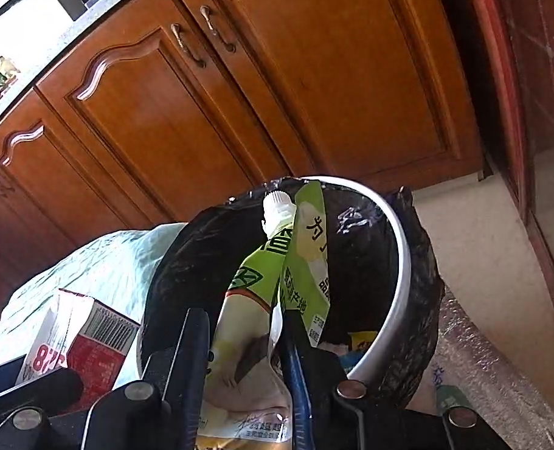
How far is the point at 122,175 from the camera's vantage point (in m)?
0.955

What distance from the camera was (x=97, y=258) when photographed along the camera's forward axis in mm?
606

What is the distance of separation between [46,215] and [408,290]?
1.271 metres

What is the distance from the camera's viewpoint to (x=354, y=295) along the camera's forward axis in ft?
1.081

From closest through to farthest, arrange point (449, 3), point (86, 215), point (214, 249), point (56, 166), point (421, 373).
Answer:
point (421, 373), point (214, 249), point (449, 3), point (56, 166), point (86, 215)

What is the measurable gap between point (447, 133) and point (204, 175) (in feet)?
1.958

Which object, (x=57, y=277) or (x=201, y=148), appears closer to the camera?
(x=57, y=277)

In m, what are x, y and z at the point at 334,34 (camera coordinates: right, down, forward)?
(0.116, -0.363, 0.648)

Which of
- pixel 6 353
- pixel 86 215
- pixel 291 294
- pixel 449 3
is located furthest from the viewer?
pixel 86 215

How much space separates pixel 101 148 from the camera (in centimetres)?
89.5

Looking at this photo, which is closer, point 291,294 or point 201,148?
point 291,294

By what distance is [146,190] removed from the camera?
0.984 meters

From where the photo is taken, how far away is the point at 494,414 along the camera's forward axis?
343 mm

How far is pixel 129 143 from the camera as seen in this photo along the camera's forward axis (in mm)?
878

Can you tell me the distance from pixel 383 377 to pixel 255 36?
0.678 metres

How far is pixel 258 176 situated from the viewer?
91.3 centimetres

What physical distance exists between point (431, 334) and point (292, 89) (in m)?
0.656

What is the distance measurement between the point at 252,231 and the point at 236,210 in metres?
0.022

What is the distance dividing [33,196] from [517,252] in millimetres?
1386

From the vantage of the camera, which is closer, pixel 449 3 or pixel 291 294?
pixel 291 294

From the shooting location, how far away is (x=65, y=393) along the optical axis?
0.135 metres

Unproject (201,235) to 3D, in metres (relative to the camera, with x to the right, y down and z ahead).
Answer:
(-0.063, 0.008, 0.309)

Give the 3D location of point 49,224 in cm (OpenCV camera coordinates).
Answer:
(-79.8, -0.2, 114.7)
